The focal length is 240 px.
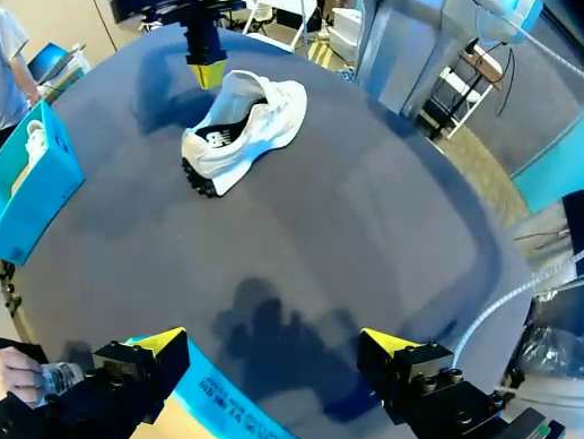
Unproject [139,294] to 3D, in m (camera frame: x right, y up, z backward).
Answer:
(-0.248, -0.118, -0.317)

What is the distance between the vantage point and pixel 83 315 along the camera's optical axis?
11.27 inches

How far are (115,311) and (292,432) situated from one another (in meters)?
0.353

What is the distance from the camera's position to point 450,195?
441 mm

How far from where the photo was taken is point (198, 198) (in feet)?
1.270

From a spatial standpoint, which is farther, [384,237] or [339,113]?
[339,113]

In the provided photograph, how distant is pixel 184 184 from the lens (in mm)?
395

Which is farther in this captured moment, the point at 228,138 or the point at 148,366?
the point at 228,138

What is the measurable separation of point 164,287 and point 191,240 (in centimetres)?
8.9

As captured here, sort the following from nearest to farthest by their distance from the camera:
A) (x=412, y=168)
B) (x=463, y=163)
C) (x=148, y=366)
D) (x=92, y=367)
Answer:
(x=148, y=366) < (x=92, y=367) < (x=412, y=168) < (x=463, y=163)

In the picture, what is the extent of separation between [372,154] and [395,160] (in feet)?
0.178

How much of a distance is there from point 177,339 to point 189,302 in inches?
10.81

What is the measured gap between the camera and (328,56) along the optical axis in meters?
1.860

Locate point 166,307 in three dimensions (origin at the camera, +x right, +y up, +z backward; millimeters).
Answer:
(-194, -134, -316)

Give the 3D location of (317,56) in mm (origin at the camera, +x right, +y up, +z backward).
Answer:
(268, 1530, -1845)

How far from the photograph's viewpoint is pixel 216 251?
0.356 meters

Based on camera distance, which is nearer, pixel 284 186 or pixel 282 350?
pixel 282 350

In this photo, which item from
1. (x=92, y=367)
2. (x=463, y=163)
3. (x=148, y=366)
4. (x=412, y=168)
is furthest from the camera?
(x=463, y=163)

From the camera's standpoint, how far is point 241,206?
0.388m

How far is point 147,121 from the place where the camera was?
0.451m

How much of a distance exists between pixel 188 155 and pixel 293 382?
365 millimetres

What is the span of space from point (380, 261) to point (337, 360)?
0.172 meters

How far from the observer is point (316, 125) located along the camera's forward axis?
46.8 cm
